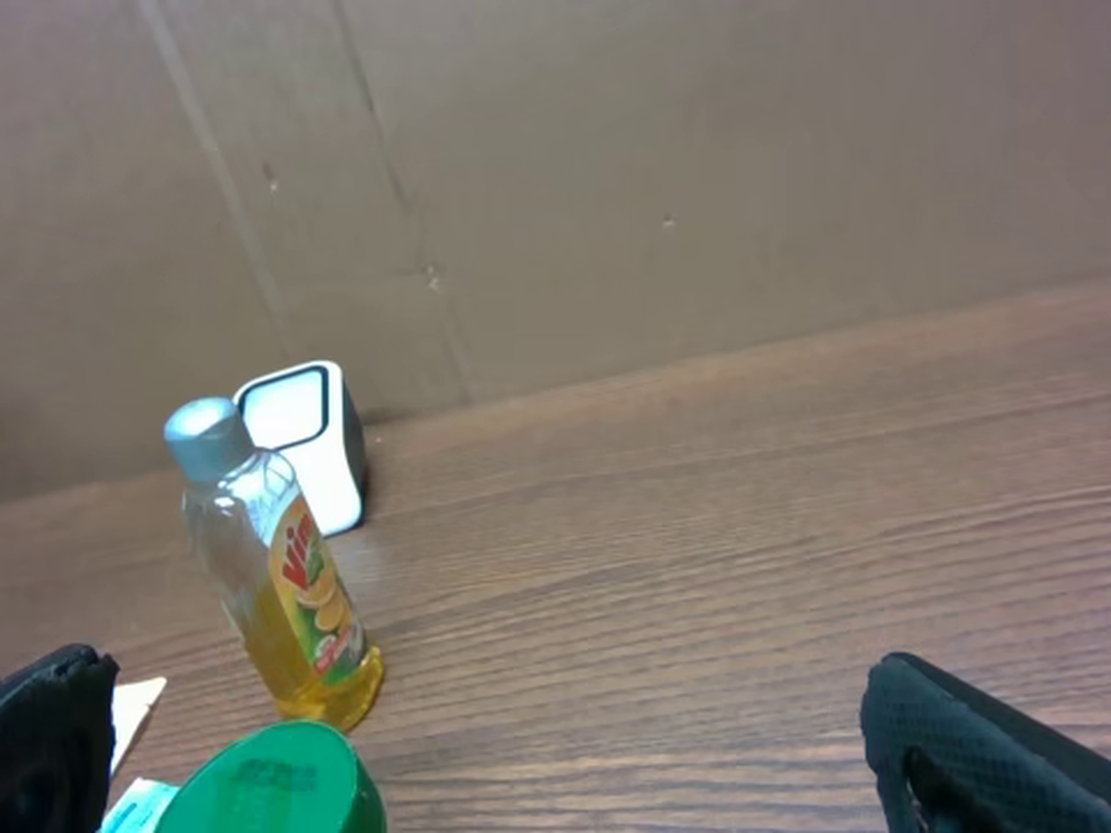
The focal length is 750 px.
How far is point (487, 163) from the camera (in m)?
0.566
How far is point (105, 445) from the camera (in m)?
0.735
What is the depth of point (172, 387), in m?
0.694
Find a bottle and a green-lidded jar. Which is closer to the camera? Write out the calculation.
Bottle: at (260, 544), depth ≈ 31.5 cm
Green-lidded jar: at (285, 785), depth ≈ 22.6 cm
Comparison: 22.6 < 31.5
Answer: green-lidded jar
